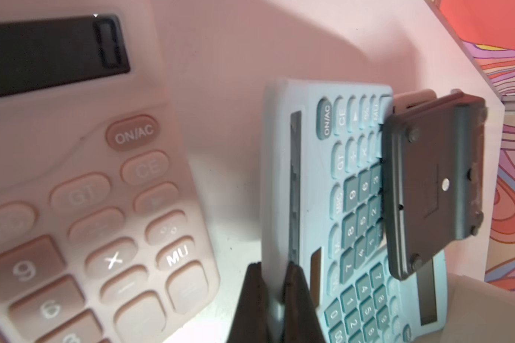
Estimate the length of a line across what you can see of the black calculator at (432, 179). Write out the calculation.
Actual size ≈ 11.8 cm
Edges: (429, 261), (435, 100)
Size in pixels = √((435 - 429)² + (261 - 100)²) = 161 px
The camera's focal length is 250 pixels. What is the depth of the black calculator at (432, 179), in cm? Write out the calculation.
Depth = focal length · actual size / size in pixels = 250 · 11.8 / 161 = 18.3 cm
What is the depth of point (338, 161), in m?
0.130
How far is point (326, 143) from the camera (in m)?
0.118
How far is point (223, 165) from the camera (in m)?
0.146
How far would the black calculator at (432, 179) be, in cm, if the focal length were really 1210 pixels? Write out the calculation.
Depth = focal length · actual size / size in pixels = 1210 · 11.8 / 161 = 88.7 cm
